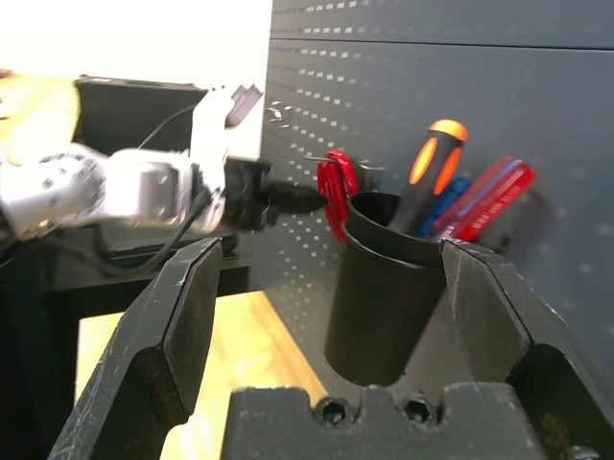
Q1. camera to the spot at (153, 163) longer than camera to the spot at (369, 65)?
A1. No

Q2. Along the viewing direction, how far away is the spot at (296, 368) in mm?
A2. 532

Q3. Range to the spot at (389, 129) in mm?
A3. 353

